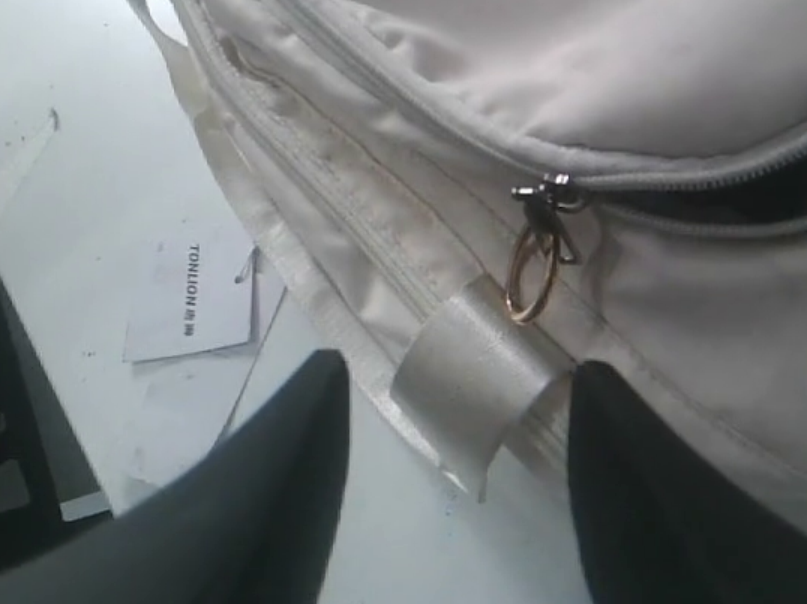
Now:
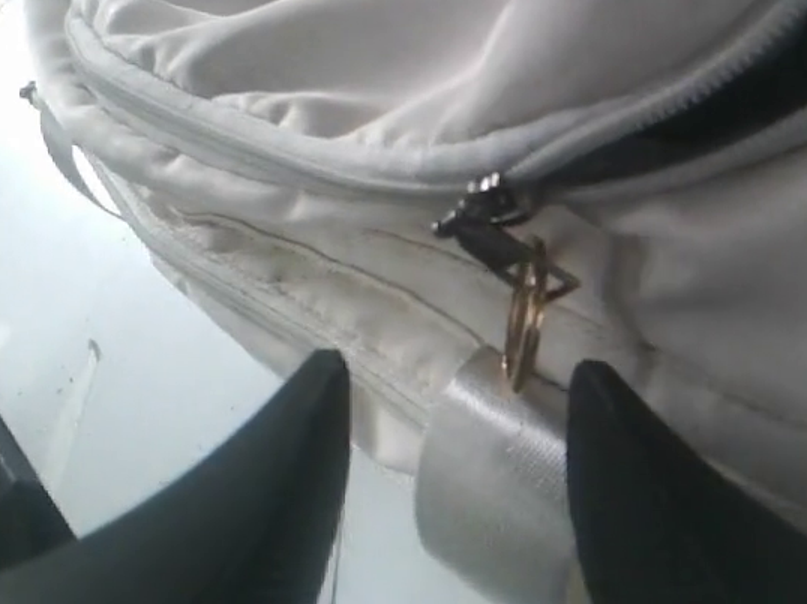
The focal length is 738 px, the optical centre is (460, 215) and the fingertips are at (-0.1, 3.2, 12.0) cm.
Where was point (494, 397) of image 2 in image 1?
[487, 311]
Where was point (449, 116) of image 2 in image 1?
[543, 116]
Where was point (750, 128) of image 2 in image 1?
[733, 219]
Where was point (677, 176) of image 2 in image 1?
[677, 228]
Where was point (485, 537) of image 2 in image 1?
[450, 397]
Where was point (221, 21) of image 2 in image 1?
out of view
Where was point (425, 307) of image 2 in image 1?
[445, 228]
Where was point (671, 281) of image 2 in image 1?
[639, 283]
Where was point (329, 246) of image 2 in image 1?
[376, 148]
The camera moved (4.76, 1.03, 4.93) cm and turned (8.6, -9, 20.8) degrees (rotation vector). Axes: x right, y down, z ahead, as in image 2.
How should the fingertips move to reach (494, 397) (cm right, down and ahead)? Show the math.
Match in image 1: (487, 311)
Lens distortion: small
With the camera's turn undone = (487, 311) rotated by (-8.6, 9, -20.8) degrees = (660, 389)
Disparity in x = 660 − 494 = 166 px
Pixels from centre = 660 − 460 = 200 px
Depth = (focal length × move right − pixels from centre × move ahead) / disparity = (738 × 4.76 − 200 × 4.93) / 166 = (3512.88 − 986) / 166 = 2526.88 / 166 = 15.2 cm
Right of the camera = (x − centre x) × depth / focal length = (494 − 460) × 15.2 / 738 = 0.7 cm
Down from the camera = (y − centre y) × depth / focal length = (397 − 215) × 15.2 / 738 = 3.7 cm
From the fingertips = (right, down, depth) − fingertips = (0.7, 3.7, 15.2) − (-0.1, 3.2, 12.0) = (0.8, 0.5, 3.2) cm
Between the fingers? no
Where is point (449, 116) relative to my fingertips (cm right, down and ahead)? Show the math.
Match in image 1: (543, 116)
Lens distortion: small
With the camera's turn undone = (543, 116) rotated by (-8.6, 9, -20.8) degrees = (638, 180)
Disparity in x = 638 − 449 = 189 px
Pixels from centre = 638 − 460 = 178 px
Depth = (focal length × move right − pixels from centre × move ahead) / disparity = (738 × 4.76 − 178 × 4.93) / 189 = (3512.88 − 877.54) / 189 = 2635.34 / 189 = 13.9 cm
Right of the camera = (x − centre x) × depth / focal length = (449 − 460) × 13.9 / 738 = -0.2 cm
Down from the camera = (y − centre y) × depth / focal length = (116 − 215) × 13.9 / 738 = -1.9 cm
From the fingertips = (right, down, depth) − fingertips = (-0.2, -1.9, 13.9) − (-0.1, 3.2, 12.0) = (-0.1, -5.1, 1.9) cm
Between the fingers? no
